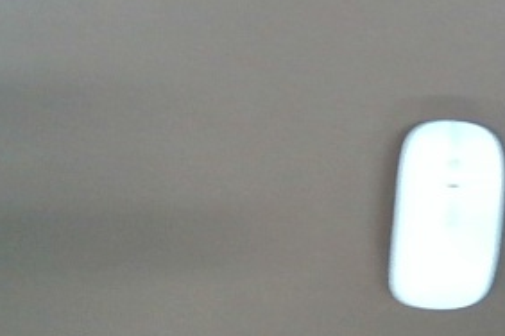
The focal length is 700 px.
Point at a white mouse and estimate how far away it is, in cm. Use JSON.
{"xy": [450, 176], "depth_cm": 38.2}
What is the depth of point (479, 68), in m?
0.388
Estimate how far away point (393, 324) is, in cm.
41.6
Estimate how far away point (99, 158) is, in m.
0.394
